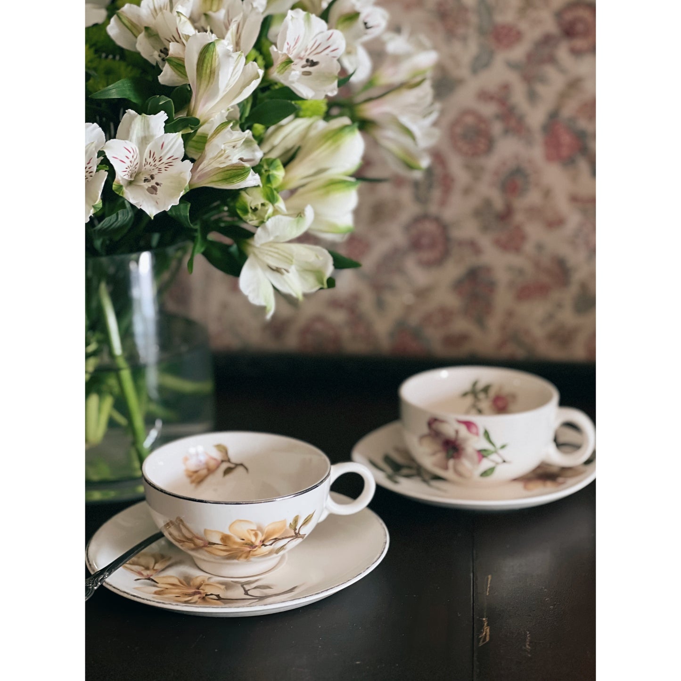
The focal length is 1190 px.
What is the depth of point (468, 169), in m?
0.922
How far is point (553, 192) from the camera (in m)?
0.913
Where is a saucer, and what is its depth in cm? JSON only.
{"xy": [238, 596], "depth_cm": 58.8}
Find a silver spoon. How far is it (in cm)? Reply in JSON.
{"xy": [116, 564], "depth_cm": 59.4}
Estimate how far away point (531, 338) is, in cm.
95.1
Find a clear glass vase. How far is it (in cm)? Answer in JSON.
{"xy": [138, 370], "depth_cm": 72.1}
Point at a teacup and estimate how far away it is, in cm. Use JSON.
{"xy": [242, 497], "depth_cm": 65.8}
